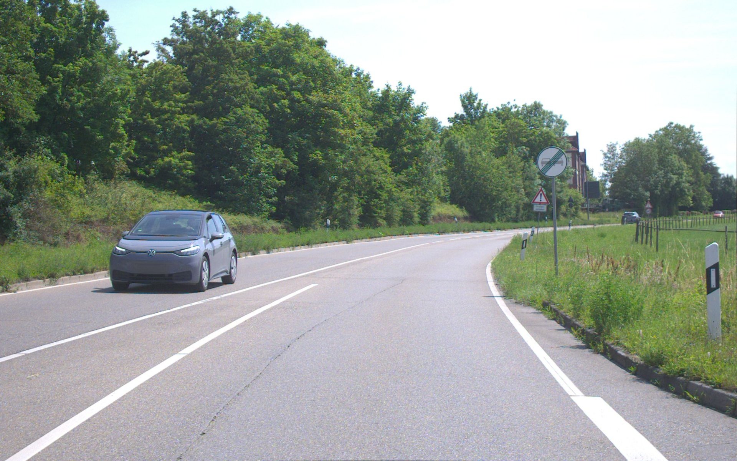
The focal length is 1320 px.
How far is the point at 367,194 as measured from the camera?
79157 mm

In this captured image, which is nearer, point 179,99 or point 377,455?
point 377,455

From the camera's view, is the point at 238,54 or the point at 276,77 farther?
the point at 276,77

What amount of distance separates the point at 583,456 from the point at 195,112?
64.3 meters

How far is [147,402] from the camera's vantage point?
34.8ft

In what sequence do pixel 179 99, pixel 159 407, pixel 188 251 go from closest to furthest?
pixel 159 407 < pixel 188 251 < pixel 179 99

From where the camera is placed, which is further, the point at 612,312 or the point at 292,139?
the point at 292,139

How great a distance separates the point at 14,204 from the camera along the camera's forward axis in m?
39.2

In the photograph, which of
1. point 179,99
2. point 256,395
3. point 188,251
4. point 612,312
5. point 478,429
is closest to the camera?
point 478,429

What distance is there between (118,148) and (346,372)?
43833 mm

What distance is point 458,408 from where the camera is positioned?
10.6 meters

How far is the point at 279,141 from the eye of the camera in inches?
2843

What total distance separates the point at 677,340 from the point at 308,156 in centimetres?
6127

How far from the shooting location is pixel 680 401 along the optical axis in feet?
35.8

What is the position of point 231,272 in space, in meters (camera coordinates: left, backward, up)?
(2.69, -26.37, -0.94)

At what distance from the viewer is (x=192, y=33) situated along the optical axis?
71.3m

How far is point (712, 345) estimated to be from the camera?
12.1 metres

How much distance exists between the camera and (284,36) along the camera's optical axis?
2940 inches

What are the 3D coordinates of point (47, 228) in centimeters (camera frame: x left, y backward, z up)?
(965, -3990, -8)

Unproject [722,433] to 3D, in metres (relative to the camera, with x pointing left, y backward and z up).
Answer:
(-2.53, -9.31, -1.46)

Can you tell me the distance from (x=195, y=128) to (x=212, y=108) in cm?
228

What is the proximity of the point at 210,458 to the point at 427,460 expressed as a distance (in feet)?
4.47

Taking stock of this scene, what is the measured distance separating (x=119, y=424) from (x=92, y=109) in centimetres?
4680
